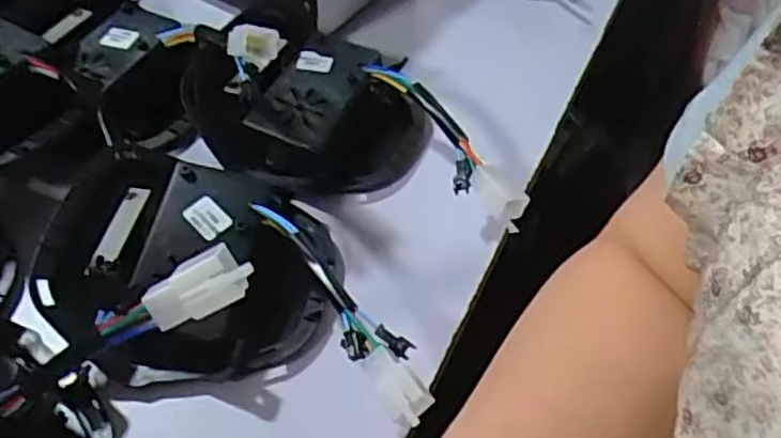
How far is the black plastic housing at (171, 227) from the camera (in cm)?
35.7
